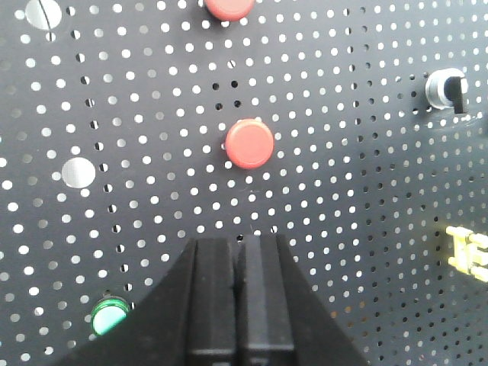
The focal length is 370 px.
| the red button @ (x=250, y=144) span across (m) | 0.038 |
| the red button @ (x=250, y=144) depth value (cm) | 28.7 |
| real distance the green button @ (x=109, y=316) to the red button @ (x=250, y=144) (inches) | 6.4 |
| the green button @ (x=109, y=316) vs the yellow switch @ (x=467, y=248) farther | yellow switch |
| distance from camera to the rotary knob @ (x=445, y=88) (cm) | 34.2 |
